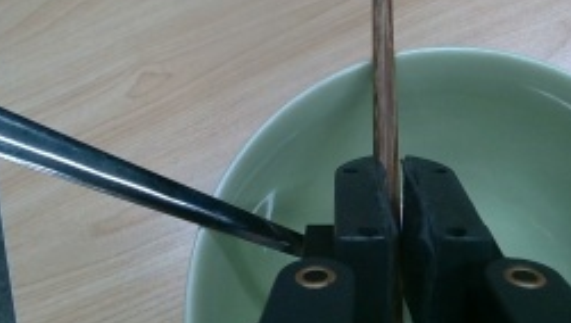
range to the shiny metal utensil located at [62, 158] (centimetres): 11
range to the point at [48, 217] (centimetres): 22
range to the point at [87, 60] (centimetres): 24
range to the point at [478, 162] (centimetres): 15
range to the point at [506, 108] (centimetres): 13
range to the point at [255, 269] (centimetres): 14
